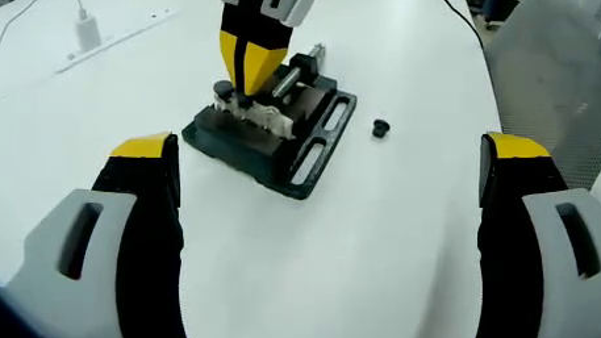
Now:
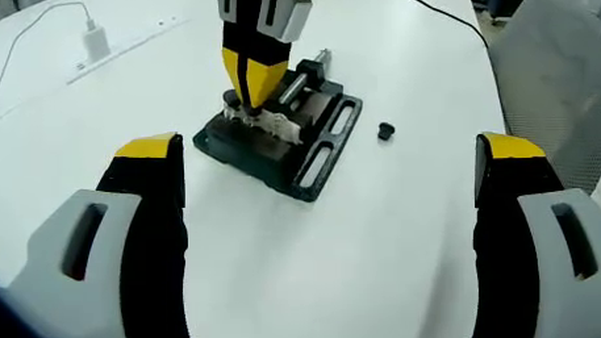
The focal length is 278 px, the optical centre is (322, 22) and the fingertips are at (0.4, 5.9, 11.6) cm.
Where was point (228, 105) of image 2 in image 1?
[218, 97]
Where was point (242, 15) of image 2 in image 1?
out of view
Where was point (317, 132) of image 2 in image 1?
[310, 127]
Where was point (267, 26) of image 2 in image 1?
[272, 9]
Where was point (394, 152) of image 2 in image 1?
[389, 150]
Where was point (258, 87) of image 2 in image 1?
[255, 73]
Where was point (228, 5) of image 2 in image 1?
out of view
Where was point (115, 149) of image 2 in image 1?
[109, 149]
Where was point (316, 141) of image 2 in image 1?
[309, 137]
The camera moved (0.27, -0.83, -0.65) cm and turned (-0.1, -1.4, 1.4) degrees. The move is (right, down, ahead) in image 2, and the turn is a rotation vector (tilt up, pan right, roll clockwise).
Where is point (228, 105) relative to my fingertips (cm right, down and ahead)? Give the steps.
Same point in image 1: (218, 97)
Lens distortion: small
With the camera's turn undone = (218, 97) rotated by (0.1, 1.4, -1.4) degrees = (228, 98)
Disparity in y = 98 − 105 = -7 px, too small to triangulate
Depth ≈ 23.3 cm
Right of the camera ≈ -8.6 cm
Down from the camera ≈ 7.6 cm
From the fingertips = (right, down, depth) − fingertips = (-8.6, 7.6, 23.3) − (0.4, 5.9, 11.6) = (-9.0, 1.7, 11.7) cm
Between the fingers? no
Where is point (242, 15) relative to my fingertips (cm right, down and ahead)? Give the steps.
Same point in image 1: out of view, so can't triangulate
Depth ≈ 20.8 cm
Right of the camera ≈ -6.2 cm
Down from the camera ≈ -0.5 cm
From the fingertips = (right, down, depth) − fingertips = (-6.2, -0.5, 20.8) − (0.4, 5.9, 11.6) = (-6.6, -6.4, 9.2) cm
Between the fingers? no
